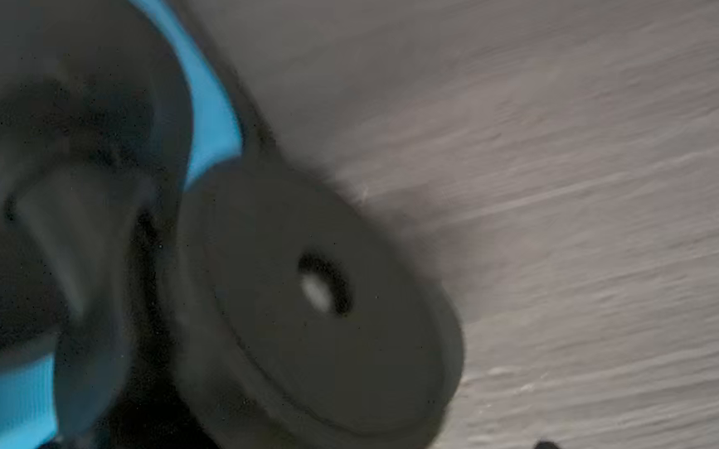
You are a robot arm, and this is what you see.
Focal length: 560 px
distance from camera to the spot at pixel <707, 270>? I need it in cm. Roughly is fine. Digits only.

25

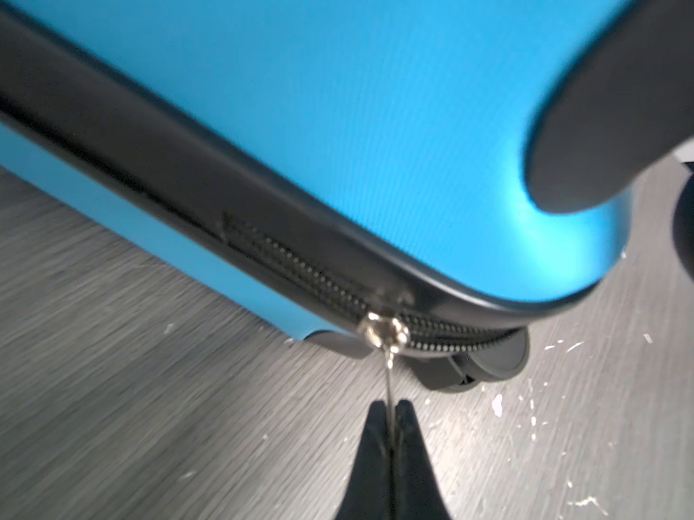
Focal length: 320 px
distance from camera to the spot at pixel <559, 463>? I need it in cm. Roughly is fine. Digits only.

19

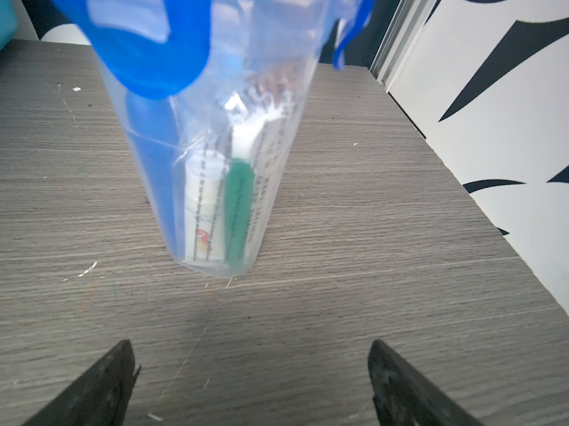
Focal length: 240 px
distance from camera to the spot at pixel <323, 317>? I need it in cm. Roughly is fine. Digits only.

15

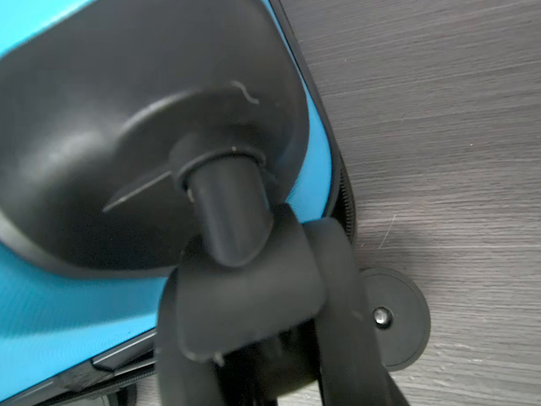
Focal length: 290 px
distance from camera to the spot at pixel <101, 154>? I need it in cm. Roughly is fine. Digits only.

6

